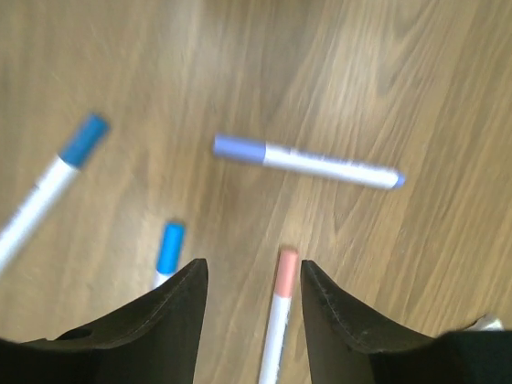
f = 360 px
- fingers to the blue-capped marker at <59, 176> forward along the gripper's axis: 6.6cm.
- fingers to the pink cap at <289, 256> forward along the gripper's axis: 5.1cm.
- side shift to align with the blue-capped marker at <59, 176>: Left: 11.1cm.
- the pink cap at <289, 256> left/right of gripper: Right.
